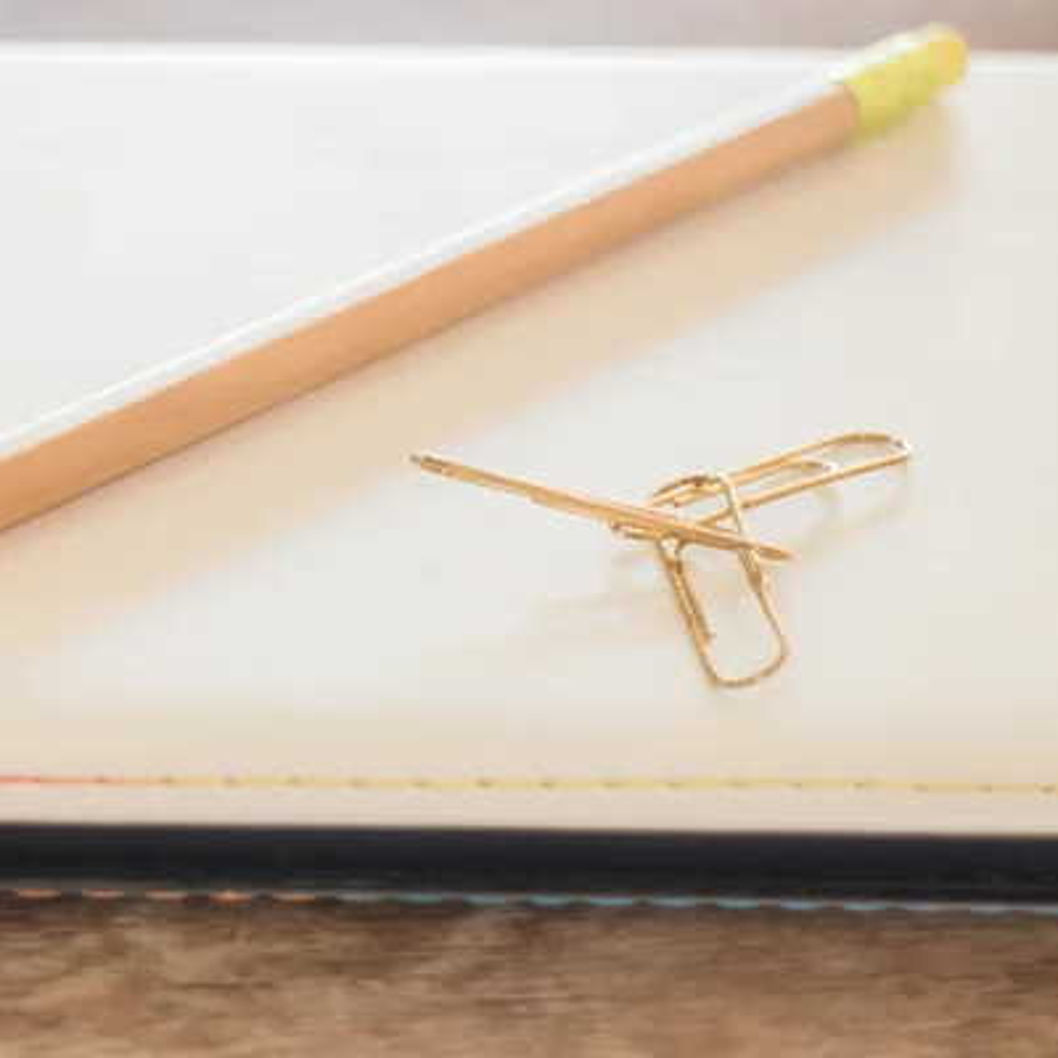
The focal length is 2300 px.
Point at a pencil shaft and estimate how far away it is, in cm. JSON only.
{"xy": [212, 395], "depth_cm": 20.5}
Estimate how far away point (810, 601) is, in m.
0.200
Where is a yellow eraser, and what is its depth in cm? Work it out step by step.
Position in the image: (900, 72)
Edge pixels: (855, 96), (964, 40)
Apparent span = √((964 − 855)² + (96 − 40)²) = 123 px
Physical span ≈ 1.2 cm
Distance = focal length × physical span / apparent span = 2300 × 1.2 / 123 = 22.4 cm
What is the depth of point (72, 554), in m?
0.200
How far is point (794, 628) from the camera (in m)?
0.198
